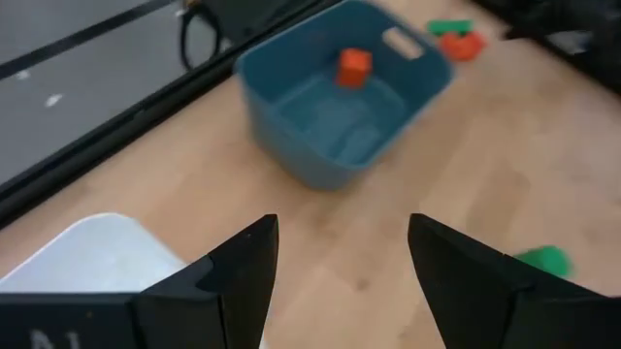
**Question:** What's the grasp width for the red block?
**Answer:** 39mm

**Question:** From the camera, how far is the red block?
**Answer:** 359mm

